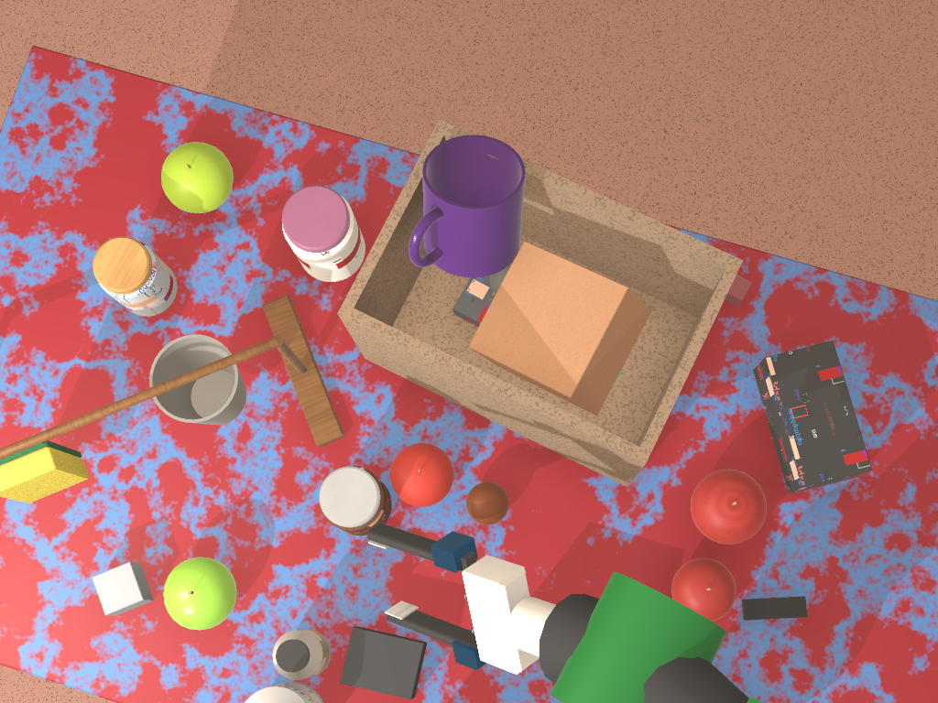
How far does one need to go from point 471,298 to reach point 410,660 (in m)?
0.364

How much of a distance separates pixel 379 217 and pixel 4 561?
1.714 feet

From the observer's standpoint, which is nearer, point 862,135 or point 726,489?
point 726,489

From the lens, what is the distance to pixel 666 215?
2172mm

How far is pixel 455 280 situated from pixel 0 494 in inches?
19.53

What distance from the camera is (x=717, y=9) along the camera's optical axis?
2232mm

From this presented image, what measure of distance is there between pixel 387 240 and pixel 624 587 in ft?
1.272

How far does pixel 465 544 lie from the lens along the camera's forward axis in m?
1.190

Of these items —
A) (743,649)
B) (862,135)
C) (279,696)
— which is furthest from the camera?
(862,135)

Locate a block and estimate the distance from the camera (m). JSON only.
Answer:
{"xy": [774, 608], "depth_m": 1.389}

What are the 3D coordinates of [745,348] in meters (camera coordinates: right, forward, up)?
(0.284, 1.451, 0.003)

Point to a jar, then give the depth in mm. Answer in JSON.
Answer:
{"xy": [135, 275], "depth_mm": 1376}

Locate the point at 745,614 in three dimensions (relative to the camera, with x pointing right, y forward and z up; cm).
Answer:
(27.1, 138.9, -25.9)

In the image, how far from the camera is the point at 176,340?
1.321 m

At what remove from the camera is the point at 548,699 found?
4.572 ft

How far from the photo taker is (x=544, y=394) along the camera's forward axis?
1447 millimetres

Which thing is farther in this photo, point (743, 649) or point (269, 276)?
point (269, 276)

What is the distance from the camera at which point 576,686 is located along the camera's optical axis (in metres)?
1.049

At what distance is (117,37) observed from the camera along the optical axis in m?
2.261
